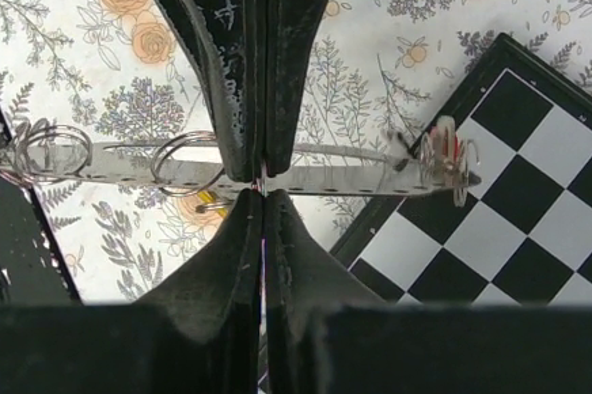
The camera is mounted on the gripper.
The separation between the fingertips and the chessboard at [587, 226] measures 27.6 centimeters.
